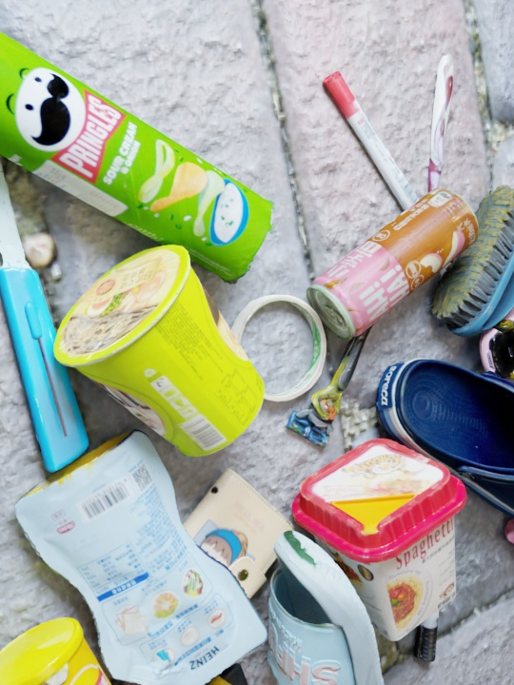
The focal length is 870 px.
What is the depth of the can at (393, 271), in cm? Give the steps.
Edge pixels: (320, 318), (468, 204)
True span ≈ 15.4 cm
Apparent span = √((468 - 320)² + (318 - 204)²) = 187 px
Depth = focal length · true span / apparent span = 870 · 15.4 / 187 = 71.6 cm
